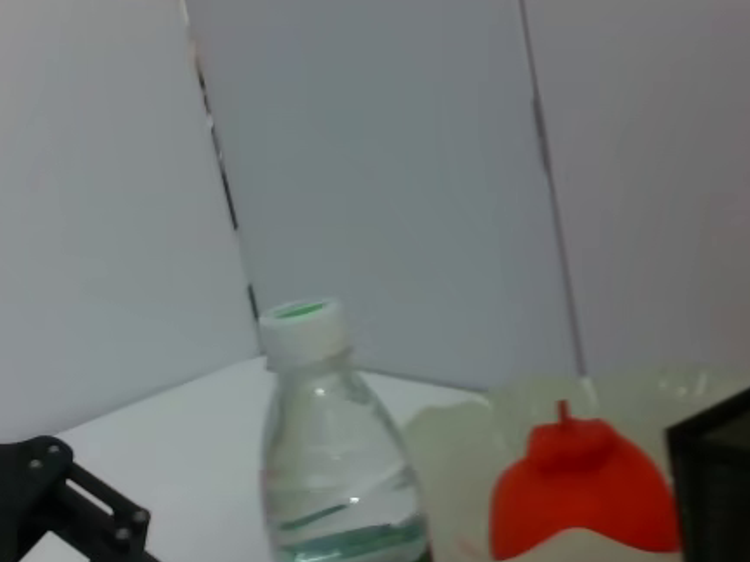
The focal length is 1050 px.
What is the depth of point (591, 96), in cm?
63.0
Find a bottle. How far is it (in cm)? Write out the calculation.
Position in the image: (342, 500)
Edge pixels: (265, 518), (416, 488)
Apparent span = √((416 − 265)² + (518 − 488)²) = 154 px
True span ≈ 5.8 cm
Distance = focal length × true span / apparent span = 1050 × 5.8 / 154 = 39.5 cm
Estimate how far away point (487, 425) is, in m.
0.605
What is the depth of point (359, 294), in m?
0.893
